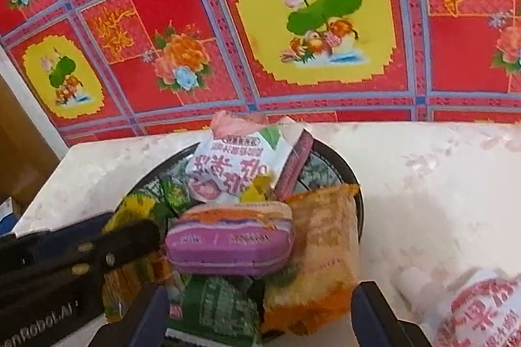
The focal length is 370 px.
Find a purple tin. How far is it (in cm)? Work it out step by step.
Pixel: (228, 241)
Edges: (166, 245), (294, 238)
Size in pixels = √((294 − 166)² + (245 − 238)²) = 128 px
Real size ≈ 5.8 cm
Depth = focal length × real size / size in pixels = 370 × 5.8 / 128 = 16.8 cm
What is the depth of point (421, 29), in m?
0.225
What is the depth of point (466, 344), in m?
0.121
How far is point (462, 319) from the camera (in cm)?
13.3
